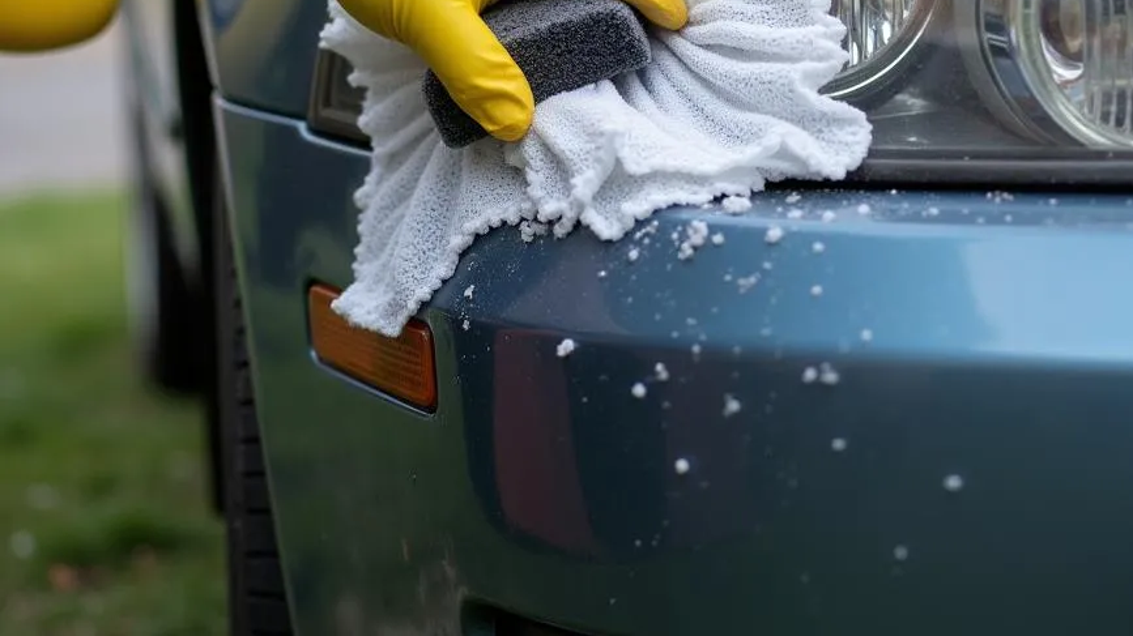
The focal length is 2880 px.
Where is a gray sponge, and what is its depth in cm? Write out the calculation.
Position in the image: (549, 50)
Edge pixels: (429, 106), (634, 9)
Apparent size = √((634 - 429)² + (106 - 9)²) = 227 px
Physical size ≈ 10.5 cm
Distance from the camera = focal length × physical size / apparent size = 2880 × 10.5 / 227 = 133.2 cm
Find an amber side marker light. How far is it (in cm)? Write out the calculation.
Position in the image: (375, 351)
Edge pixels: (307, 312), (435, 387)
Apparent size = √((435 - 307)² + (387 - 312)²) = 148 px
Physical size ≈ 7.1 cm
Distance from the camera = focal length × physical size / apparent size = 2880 × 7.1 / 148 = 138.2 cm
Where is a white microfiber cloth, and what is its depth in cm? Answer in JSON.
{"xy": [622, 124], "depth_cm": 129.4}
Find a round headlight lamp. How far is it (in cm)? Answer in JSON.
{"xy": [1129, 8], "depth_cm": 128.5}
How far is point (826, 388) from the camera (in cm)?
121.4
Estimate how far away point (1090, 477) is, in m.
1.194
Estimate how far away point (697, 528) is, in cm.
123.8
